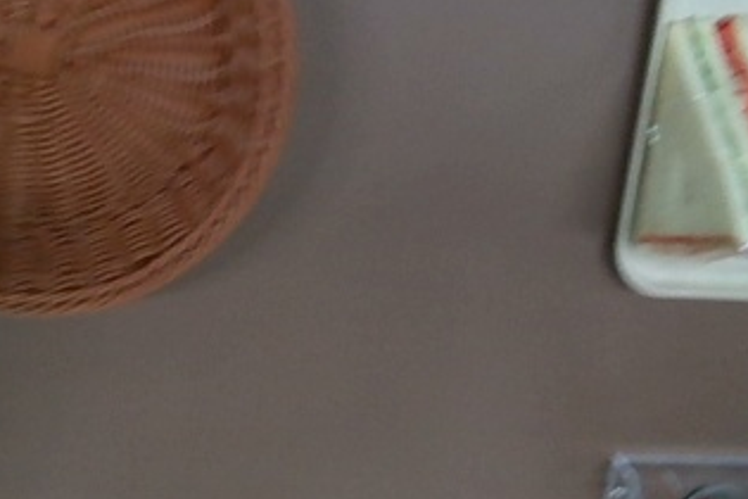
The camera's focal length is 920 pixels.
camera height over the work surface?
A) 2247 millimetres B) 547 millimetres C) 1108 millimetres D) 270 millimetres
B
